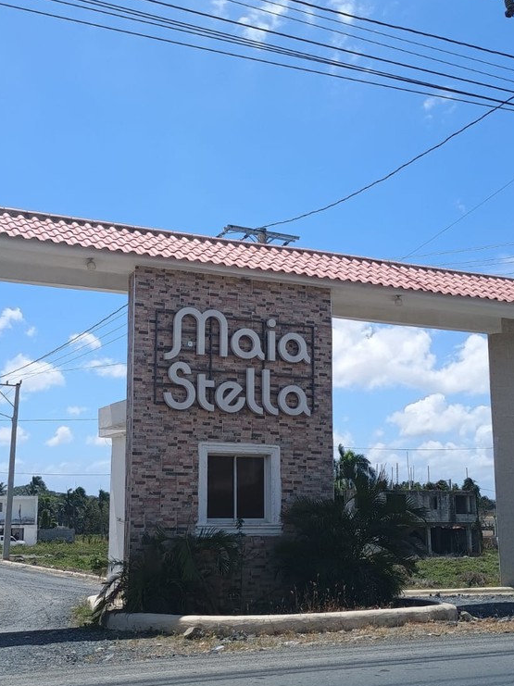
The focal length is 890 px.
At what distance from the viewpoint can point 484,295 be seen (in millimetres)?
18444

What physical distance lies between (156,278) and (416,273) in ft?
20.8

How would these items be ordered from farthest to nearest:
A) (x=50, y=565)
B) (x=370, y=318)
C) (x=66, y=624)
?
(x=50, y=565), (x=370, y=318), (x=66, y=624)

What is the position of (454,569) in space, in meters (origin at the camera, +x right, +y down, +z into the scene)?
(6.98, 8.04, 31.78)

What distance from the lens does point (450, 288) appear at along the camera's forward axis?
1858 centimetres

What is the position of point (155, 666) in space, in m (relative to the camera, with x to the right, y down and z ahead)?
(-1.16, 3.67, 10.02)

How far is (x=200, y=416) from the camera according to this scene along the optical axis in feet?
51.5

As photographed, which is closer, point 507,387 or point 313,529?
point 313,529

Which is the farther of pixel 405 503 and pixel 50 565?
pixel 50 565

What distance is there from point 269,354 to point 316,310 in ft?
4.76

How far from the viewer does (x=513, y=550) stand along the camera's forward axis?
19903 millimetres

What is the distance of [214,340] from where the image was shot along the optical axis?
16.1 meters

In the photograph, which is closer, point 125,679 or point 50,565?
point 125,679

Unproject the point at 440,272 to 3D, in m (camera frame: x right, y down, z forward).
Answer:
(4.07, -1.56, 20.11)

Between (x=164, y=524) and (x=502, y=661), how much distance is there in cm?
670

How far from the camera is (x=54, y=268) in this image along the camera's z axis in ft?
52.0

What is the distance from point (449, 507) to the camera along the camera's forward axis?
55350mm

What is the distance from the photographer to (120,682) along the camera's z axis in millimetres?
8878

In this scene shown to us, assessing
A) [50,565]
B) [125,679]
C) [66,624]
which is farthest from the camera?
[50,565]

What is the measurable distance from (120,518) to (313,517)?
187 inches

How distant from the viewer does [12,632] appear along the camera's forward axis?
13375 mm

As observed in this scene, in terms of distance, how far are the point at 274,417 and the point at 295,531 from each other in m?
2.10

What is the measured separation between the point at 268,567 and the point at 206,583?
66.5 inches
